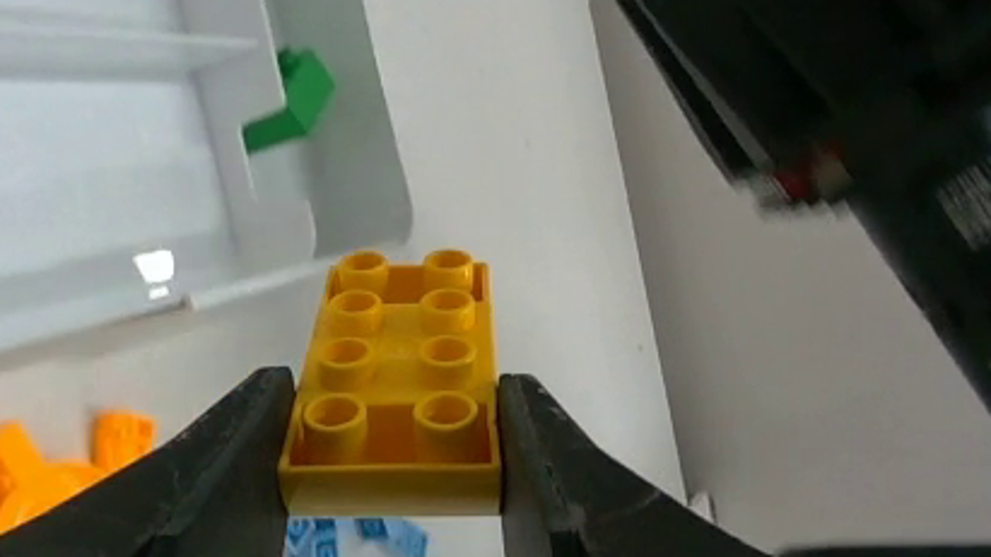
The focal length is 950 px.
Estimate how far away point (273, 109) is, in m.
0.330
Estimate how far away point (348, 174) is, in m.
0.391
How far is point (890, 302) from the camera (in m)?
0.722
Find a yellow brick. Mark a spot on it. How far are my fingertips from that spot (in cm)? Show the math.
Where the fingertips would meet: at (409, 391), depth: about 14.9 cm
Yellow brick: at (389, 379), depth: about 14.9 cm
Ahead = object depth - fingertip depth = 14.9 - 14.9 = 0.0 cm
Right of the fingertips: about -0.3 cm
Down from the fingertips: about -0.2 cm
Straight-line distance = sqrt(ahead^2 + right^2 + down^2) = sqrt(0.0^2 + (-0.3)^2 + (-0.2)^2) = 0.4 cm
